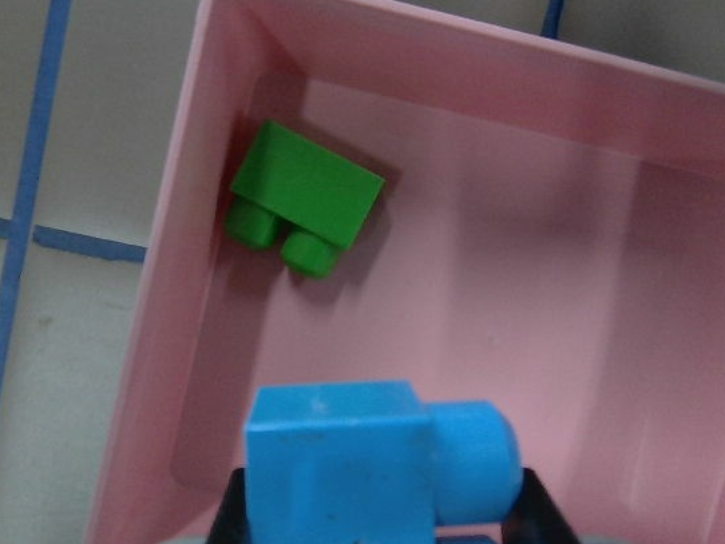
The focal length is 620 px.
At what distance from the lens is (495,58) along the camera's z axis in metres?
0.241

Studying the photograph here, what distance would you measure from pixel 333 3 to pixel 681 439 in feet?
0.969

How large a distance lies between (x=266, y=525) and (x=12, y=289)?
10.17 inches

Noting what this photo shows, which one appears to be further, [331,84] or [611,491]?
[611,491]

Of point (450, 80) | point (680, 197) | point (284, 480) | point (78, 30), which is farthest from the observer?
point (680, 197)

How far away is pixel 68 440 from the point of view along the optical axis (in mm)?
325

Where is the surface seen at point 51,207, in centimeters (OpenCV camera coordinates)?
(-16.1, -3.3, 31.5)

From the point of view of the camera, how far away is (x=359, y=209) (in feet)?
0.962

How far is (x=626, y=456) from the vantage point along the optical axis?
0.349m

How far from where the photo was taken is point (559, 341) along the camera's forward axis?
34.0 cm

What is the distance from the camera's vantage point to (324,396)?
141mm

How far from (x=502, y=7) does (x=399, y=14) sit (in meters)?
0.130

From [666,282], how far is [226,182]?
0.789ft

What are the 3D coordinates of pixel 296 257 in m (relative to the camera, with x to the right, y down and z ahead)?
(-0.032, -0.007, 0.299)

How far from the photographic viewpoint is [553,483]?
34.6 cm

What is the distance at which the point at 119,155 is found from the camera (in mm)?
316

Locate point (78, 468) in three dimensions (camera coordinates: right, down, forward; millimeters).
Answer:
(-152, 105, 327)

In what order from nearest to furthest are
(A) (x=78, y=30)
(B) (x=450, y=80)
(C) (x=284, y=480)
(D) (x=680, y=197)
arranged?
(C) (x=284, y=480) → (B) (x=450, y=80) → (A) (x=78, y=30) → (D) (x=680, y=197)

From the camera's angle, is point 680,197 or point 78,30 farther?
point 680,197

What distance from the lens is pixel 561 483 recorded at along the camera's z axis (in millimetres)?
347

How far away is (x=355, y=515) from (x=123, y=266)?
0.240m

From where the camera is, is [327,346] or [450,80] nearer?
[450,80]

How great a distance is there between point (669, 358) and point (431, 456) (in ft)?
0.893
